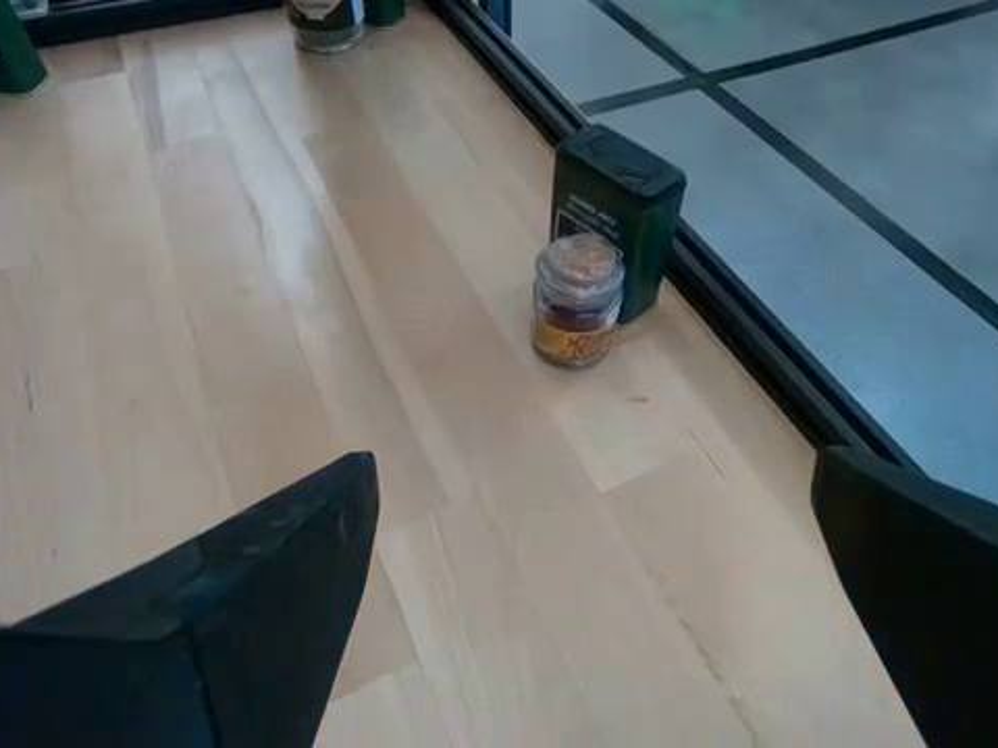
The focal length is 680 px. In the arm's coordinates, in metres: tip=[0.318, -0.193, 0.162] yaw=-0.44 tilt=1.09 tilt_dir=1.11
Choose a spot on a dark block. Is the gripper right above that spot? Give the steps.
Dark block: pixel (618, 198)
Where the gripper would land: (536, 742)
Error right in the image ≈ 0.033 m
Error up in the image ≈ 0.200 m
Image right, in the arm's axes = (cos(yaw), sin(yaw)) = (cos(-0.44), sin(-0.44)) = (0.905, -0.426)
Image up, in the arm's axes = (-sin(yaw), cos(yaw)) = (0.426, 0.905)
Move = error right × image right + error up × image up = 0.033 × (0.905, -0.426) + 0.200 × (0.426, 0.905) = (0.115, 0.167) m
Target = tip + move = (0.318, -0.193) + (0.115, 0.167) = (0.433, -0.026) m
Distance to move = √(0.115² + 0.167²) = 0.203 m
Lined up (within 0.02 m)? 0.203 ≥ 0.02, so no
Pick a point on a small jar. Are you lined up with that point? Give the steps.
Small jar: pixel (576, 302)
Where the gripper would land: (536, 742)
Error right in the image ≈ 0.016 m
Error up in the image ≈ 0.165 m
Image right, in the arm's axes = (cos(yaw), sin(yaw)) = (cos(-0.44), sin(-0.44)) = (0.905, -0.426)
Image up, in the arm's axes = (-sin(yaw), cos(yaw)) = (0.426, 0.905)
Move = error right × image right + error up × image up = 0.016 × (0.905, -0.426) + 0.165 × (0.426, 0.905) = (0.085, 0.143) m
Target = tip + move = (0.318, -0.193) + (0.085, 0.143) = (0.403, -0.050) m
Distance to move = √(0.085² + 0.143²) = 0.166 m
Lined up (within 0.02 m)? 0.166 ≥ 0.02, so no
